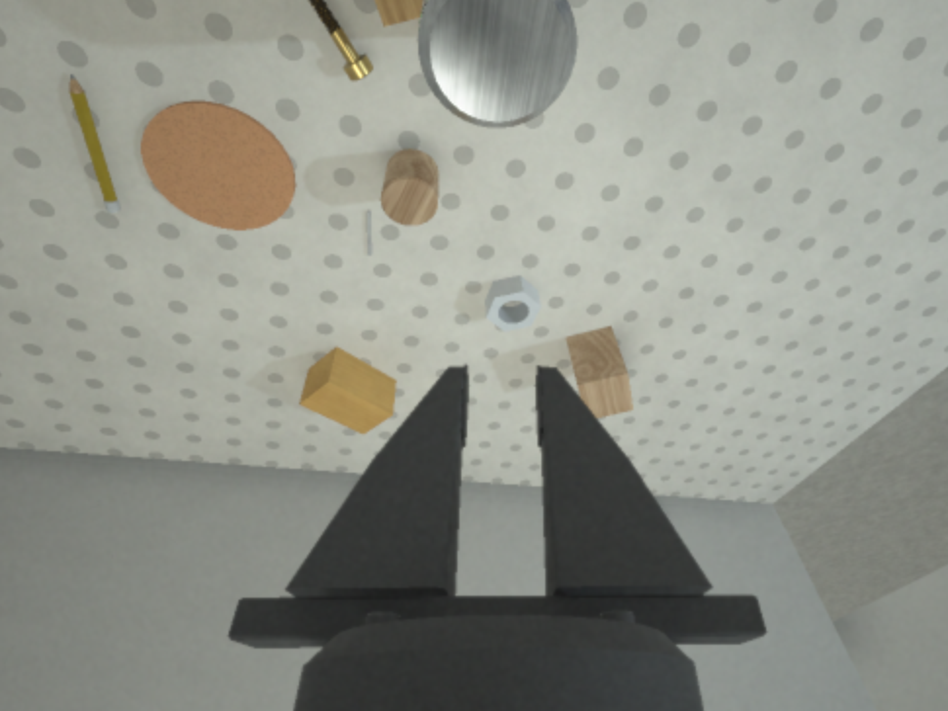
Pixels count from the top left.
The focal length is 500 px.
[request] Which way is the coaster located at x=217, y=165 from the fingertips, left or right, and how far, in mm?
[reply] 179 millimetres to the left to line up with the coaster located at x=217, y=165.
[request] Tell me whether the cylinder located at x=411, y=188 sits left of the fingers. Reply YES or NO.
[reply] YES
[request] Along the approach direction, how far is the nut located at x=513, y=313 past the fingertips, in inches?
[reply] 7.6 inches ahead.
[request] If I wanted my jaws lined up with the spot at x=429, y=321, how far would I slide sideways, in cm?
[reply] 6.7 centimetres to the left or so.
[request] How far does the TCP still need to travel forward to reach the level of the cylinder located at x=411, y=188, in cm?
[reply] I'd say 17.7 centimetres.
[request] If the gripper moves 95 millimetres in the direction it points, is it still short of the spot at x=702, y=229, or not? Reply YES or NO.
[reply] YES
